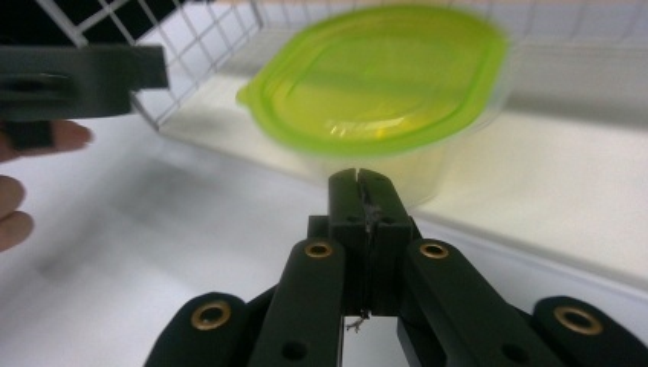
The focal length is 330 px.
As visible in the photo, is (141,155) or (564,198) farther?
(141,155)

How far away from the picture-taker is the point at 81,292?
20.2cm

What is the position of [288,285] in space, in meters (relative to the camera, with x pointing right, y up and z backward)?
(-0.007, -0.020, -0.064)

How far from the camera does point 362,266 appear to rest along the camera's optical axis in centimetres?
8.3

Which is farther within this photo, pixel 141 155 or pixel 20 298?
pixel 141 155

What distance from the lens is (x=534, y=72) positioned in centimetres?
20.1

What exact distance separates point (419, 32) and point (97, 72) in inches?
5.75

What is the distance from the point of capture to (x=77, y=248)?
22.7cm

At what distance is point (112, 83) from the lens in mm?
106

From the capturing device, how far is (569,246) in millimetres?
136

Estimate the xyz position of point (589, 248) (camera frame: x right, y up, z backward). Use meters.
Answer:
(0.108, -0.027, -0.134)

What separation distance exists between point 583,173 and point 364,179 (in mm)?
116

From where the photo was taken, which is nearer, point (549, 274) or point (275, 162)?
point (549, 274)

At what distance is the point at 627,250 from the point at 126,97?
0.20m

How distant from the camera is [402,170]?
7.15 inches

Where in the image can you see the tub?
(382,84)

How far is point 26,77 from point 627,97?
0.855 ft

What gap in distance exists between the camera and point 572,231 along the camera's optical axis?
139mm
